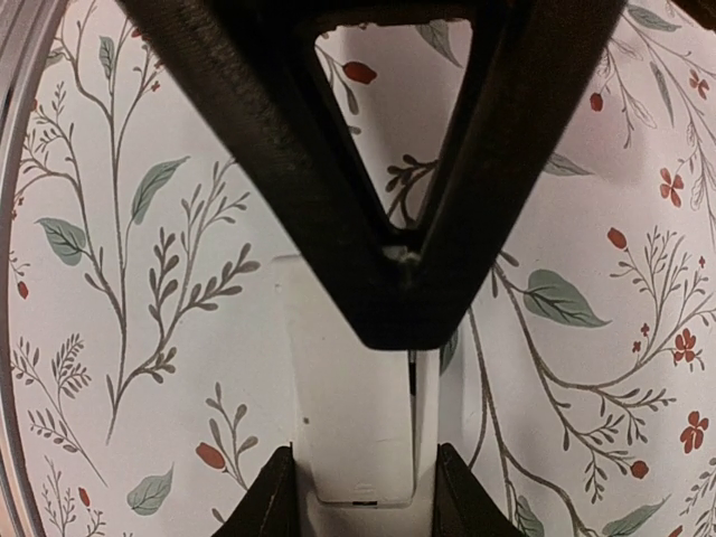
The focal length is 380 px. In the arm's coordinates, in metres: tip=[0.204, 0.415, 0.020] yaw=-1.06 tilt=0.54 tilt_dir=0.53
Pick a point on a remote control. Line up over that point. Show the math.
Remote control: at (426, 446)
Spot straight below the gripper: (364, 463)
Gap right in the picture ~ 0.014 m
Gap up in the picture ~ 0.009 m
Picture right, in the arm's axes = (cos(yaw), sin(yaw)) = (cos(-1.06), sin(-1.06)) = (0.489, -0.872)
Picture up, in the arm's axes = (-sin(yaw), cos(yaw)) = (0.872, 0.489)
Move = gap right * picture right + gap up * picture up = 0.014 * (0.489, -0.872) + 0.009 * (0.872, 0.489) = (0.015, -0.008) m
New position = tip + move = (0.204, 0.415) + (0.015, -0.008) = (0.219, 0.407) m
Length of the move = sqrt(0.015**2 + (-0.008)**2) = 0.017 m
Lined up before the move (within 0.02 m)? 0.017 < 0.02, so yes
